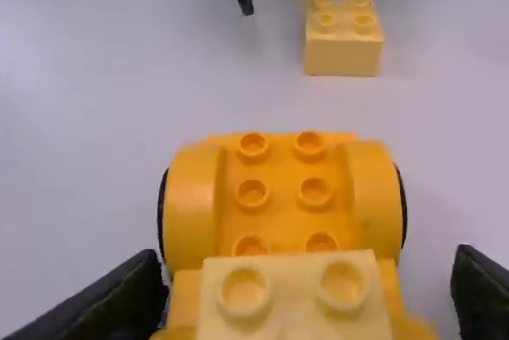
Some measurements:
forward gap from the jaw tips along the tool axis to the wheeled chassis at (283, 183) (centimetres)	1.5
